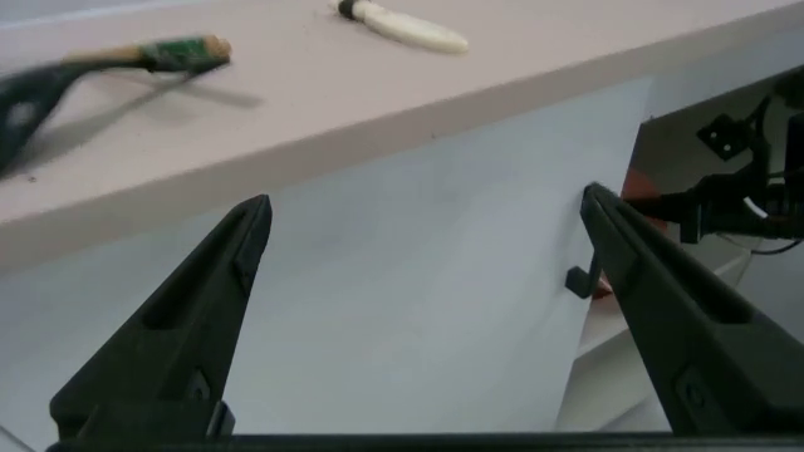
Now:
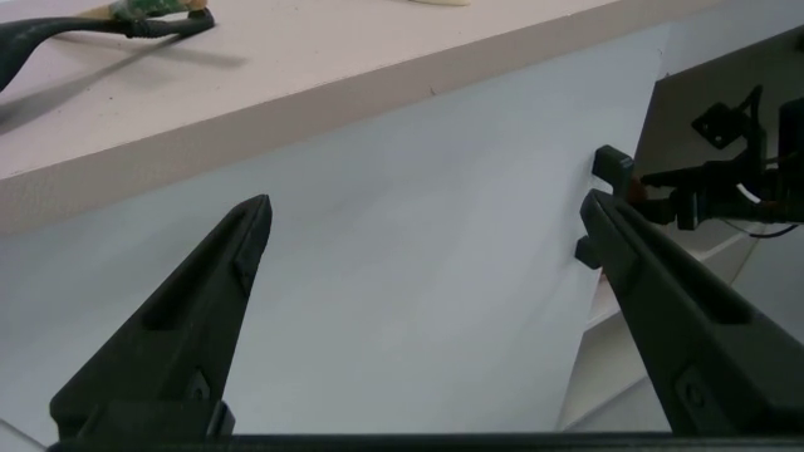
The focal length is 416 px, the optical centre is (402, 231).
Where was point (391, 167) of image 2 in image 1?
[392, 201]
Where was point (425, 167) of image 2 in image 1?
[424, 201]
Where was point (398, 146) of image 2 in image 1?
[400, 182]
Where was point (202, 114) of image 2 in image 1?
[224, 154]
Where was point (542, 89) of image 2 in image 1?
[533, 132]
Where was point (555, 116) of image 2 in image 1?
[546, 155]
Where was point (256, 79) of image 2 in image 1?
[272, 120]
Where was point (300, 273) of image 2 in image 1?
[304, 297]
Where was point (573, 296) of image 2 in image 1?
[563, 324]
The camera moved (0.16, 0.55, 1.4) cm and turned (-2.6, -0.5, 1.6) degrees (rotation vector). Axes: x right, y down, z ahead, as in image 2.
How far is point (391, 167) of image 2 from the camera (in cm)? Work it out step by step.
Match in image 1: (392, 201)
Lens distortion: small
With the camera's turn undone = (392, 201) rotated by (2.6, 0.5, -1.6) degrees = (394, 182)
Disparity in y = 182 - 167 = 15 px
Pixels from centre = 182 - 231 = -49 px
Depth = (focal length * move down - pixels from centre * move ahead) / disparity = (416 * 0.55 - (-49) * 1.4) / 15 = (228.8 - (-68.6)) / 15 = 297.4 / 15 = 19.8 cm
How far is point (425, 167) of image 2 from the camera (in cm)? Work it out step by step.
Match in image 1: (424, 201)
Lens distortion: small
With the camera's turn undone = (424, 201) rotated by (2.6, 0.5, -1.6) degrees = (427, 181)
Disparity in y = 181 - 167 = 14 px
Pixels from centre = 181 - 231 = -50 px
Depth = (focal length * move down - pixels from centre * move ahead) / disparity = (416 * 0.55 - (-50) * 1.4) / 14 = (228.8 - (-70)) / 14 = 298.8 / 14 = 21.3 cm
